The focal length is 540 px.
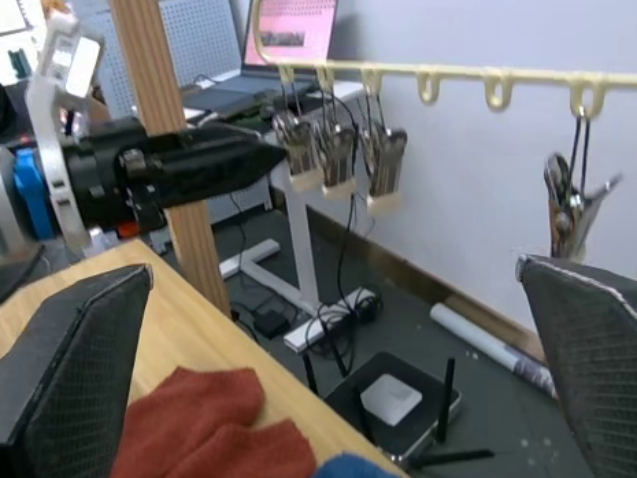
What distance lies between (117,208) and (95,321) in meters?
0.219

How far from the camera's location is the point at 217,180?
0.961ft

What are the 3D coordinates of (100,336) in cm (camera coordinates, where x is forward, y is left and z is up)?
(7.7, 3.2, -1.4)

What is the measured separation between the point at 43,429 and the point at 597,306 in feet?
0.256

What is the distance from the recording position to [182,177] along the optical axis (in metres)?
0.285

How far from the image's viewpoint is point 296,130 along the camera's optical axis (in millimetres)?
307

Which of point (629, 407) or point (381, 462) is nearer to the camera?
point (629, 407)

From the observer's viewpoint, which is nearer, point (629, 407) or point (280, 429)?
point (629, 407)

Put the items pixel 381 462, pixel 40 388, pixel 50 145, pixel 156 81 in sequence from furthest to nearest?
pixel 156 81 > pixel 381 462 > pixel 50 145 > pixel 40 388

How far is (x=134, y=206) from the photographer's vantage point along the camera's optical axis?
0.282 meters

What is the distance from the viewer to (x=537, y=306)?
0.103 m

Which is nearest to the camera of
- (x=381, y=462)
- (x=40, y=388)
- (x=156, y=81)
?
(x=40, y=388)

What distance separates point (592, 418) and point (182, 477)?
14.24 inches

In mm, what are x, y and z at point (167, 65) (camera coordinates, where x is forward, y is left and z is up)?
(552, 159, 183)

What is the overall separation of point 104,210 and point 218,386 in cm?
22.5

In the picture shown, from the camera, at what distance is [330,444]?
0.412 meters

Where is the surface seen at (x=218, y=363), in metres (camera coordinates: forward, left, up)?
(0.502, 0.094, -0.116)

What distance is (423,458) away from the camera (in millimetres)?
1077

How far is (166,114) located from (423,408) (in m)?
0.848

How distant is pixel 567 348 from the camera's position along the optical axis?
0.092m

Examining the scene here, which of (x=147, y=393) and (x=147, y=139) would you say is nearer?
(x=147, y=139)

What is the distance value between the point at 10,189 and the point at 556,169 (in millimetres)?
263

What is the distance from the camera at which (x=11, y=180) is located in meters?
0.265
